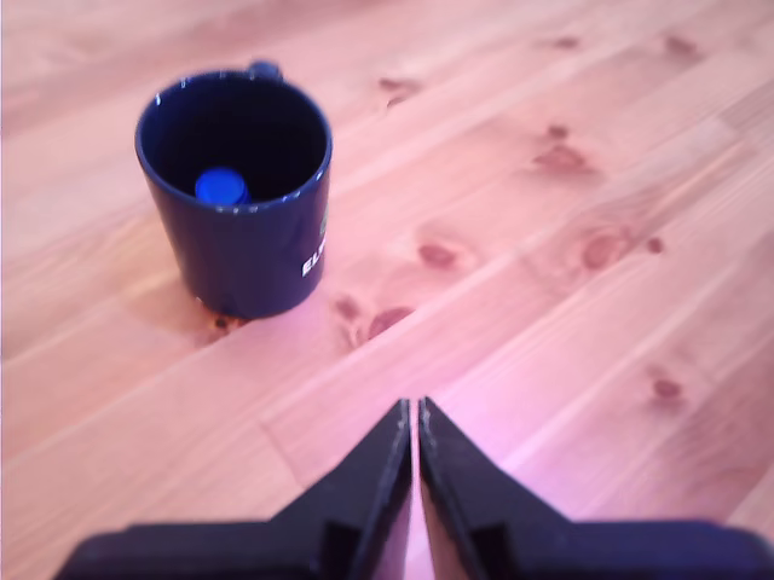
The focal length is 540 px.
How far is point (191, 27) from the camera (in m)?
0.402
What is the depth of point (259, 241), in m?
0.235
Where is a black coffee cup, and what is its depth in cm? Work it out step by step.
Location: (232, 144)
Edge pixels: (207, 72), (294, 305)
Apparent size = √((294 - 207)² + (305 - 72)²) = 249 px
Actual size ≈ 12.1 cm
Depth = focal length · actual size / apparent size = 540 · 12.1 / 249 = 26.2 cm
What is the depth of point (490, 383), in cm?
29.9
